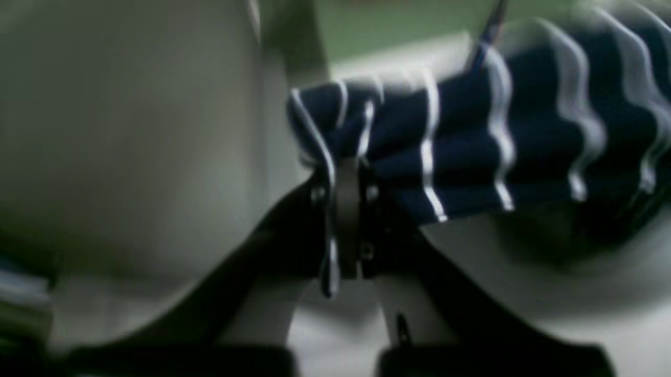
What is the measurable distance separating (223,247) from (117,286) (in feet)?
0.66

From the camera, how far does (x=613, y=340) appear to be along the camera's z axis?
34.0 cm

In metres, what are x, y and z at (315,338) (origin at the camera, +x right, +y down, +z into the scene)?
(-0.037, 0.212, 0.409)

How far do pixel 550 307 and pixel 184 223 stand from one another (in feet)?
1.89

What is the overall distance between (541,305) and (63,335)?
0.74 meters

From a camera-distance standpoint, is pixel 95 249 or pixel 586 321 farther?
pixel 95 249

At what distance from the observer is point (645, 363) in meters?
0.33

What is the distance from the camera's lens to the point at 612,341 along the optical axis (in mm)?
340

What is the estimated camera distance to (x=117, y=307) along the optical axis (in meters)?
0.47

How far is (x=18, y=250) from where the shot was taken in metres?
0.51

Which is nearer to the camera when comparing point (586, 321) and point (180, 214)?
point (586, 321)

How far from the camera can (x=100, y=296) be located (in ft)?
1.59

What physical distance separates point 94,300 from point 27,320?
87mm

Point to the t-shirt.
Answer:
(461, 147)

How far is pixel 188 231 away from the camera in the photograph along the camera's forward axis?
499 mm

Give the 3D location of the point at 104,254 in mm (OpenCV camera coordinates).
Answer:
(-435, 116, 518)

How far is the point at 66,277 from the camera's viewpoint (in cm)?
51.2
